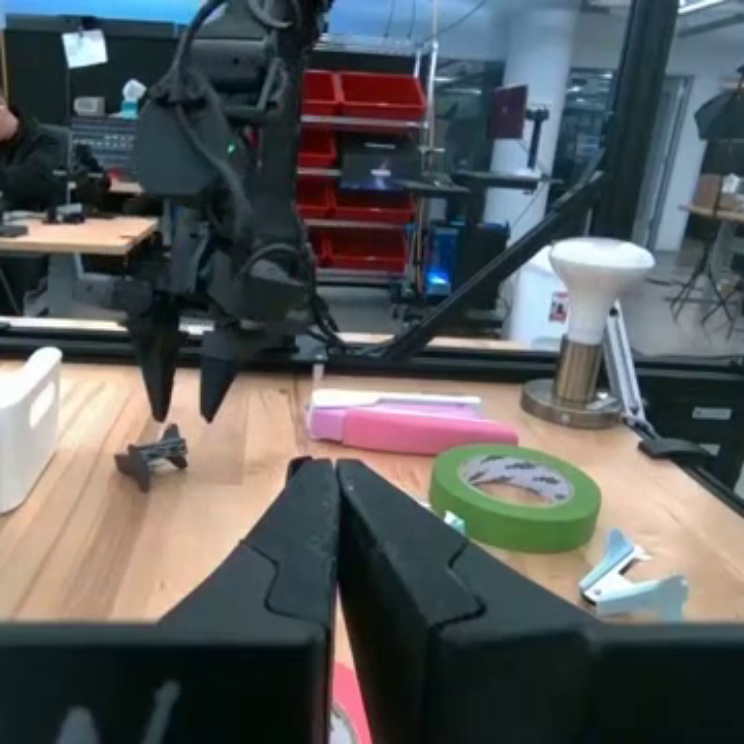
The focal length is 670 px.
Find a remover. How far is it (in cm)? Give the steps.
Pixel: (158, 455)
Endpoints: (123, 475), (185, 441)
Size in pixels = √((185 - 123)² + (475 - 441)²) = 71 px
Actual size ≈ 5.3 cm
Depth = focal length · actual size / size in pixels = 670 · 5.3 / 71 = 50.0 cm
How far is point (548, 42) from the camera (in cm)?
361.4
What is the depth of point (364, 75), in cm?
412.5
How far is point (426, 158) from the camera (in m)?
4.030
